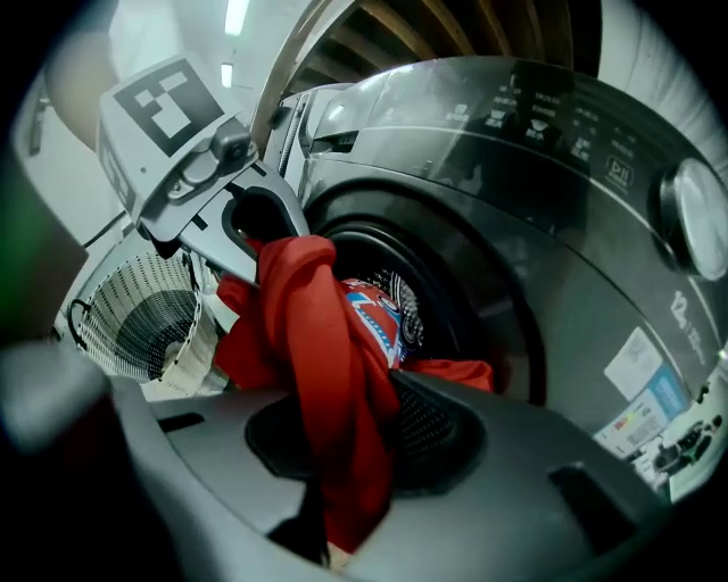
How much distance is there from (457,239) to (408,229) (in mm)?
42

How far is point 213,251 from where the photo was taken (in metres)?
0.09

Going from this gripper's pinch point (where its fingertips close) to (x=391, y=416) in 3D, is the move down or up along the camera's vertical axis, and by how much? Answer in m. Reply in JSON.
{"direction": "down", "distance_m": 0.022}

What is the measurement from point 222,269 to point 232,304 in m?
0.03

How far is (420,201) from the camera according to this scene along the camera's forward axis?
0.392 feet

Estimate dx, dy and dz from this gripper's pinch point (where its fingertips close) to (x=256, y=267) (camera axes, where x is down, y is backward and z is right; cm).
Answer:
(-6.8, -0.6, -7.6)

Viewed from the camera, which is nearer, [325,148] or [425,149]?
[425,149]

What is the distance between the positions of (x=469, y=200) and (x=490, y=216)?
17mm

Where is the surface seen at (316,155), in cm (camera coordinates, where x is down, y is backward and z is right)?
(-22.4, -23.8, -8.7)

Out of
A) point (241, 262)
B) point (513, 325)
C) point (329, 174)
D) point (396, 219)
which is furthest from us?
point (329, 174)

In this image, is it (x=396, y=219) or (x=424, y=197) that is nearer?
(x=424, y=197)

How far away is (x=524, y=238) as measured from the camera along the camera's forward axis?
7.2cm

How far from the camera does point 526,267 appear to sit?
74 millimetres

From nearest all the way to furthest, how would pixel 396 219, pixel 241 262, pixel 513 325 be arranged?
1. pixel 513 325
2. pixel 241 262
3. pixel 396 219

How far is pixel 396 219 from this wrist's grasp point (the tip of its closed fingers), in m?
0.12

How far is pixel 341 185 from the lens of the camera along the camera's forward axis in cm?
18.6

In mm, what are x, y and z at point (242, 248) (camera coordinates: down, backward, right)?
(-29, -106, -91)

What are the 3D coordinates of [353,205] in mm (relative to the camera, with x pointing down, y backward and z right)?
(-93, -179, -17)

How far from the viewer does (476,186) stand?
0.284 feet

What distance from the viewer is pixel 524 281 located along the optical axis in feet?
0.25

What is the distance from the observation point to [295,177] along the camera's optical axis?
53.2cm

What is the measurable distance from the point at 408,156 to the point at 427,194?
0.04m

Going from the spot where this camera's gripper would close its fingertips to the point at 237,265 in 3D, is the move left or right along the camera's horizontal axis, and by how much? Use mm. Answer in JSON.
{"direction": "left", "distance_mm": 84}

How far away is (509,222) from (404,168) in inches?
3.51

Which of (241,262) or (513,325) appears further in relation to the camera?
(241,262)

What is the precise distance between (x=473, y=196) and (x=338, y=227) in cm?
15.3

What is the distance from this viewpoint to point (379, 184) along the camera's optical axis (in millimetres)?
145
